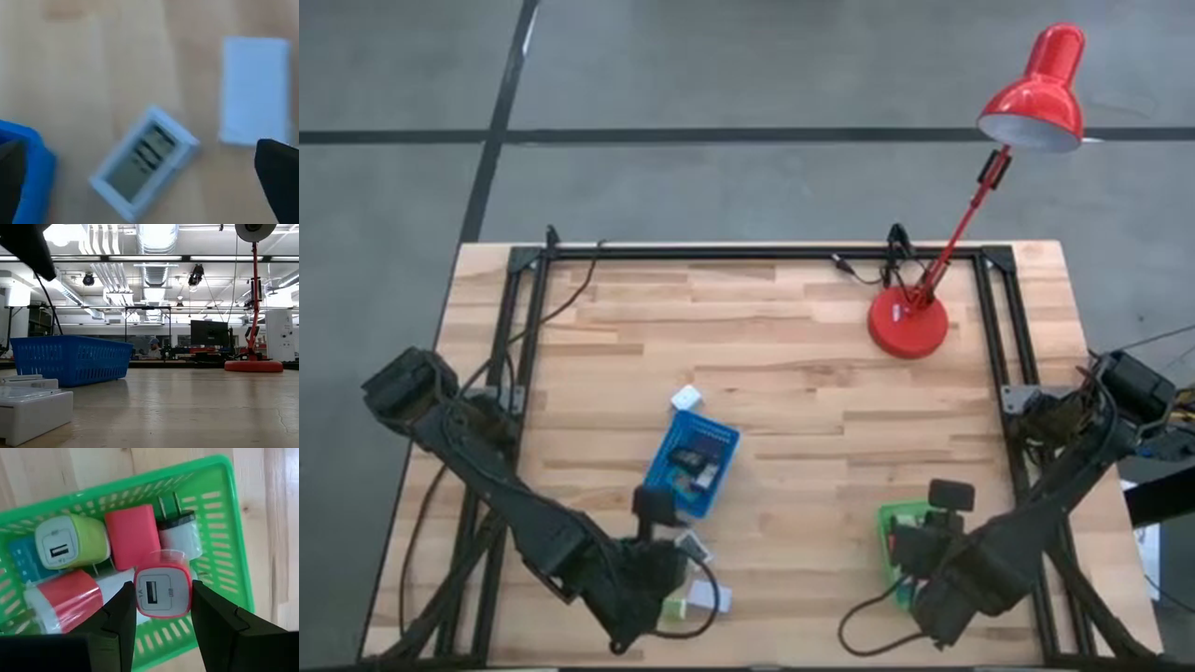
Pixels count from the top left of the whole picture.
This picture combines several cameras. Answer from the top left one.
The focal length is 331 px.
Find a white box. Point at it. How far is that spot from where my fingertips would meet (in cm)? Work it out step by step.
Where the fingertips would meet: pixel (143, 151), depth ≈ 11.0 cm
White box: pixel (254, 91), depth ≈ 18.2 cm
Forward = object depth − fingertip depth = 18.2 − 11.0 = 7.2 cm
Right of the fingertips ≈ 6.8 cm
Down from the fingertips ≈ -2.0 cm
Distance = √(forward² + right² + down²) = √(7.2² + 6.8² + (-2.0)²) = 10.1 cm
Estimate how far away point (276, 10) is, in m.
0.202
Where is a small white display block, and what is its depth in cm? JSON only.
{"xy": [142, 161], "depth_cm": 19.3}
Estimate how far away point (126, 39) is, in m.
0.226
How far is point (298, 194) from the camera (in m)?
0.086
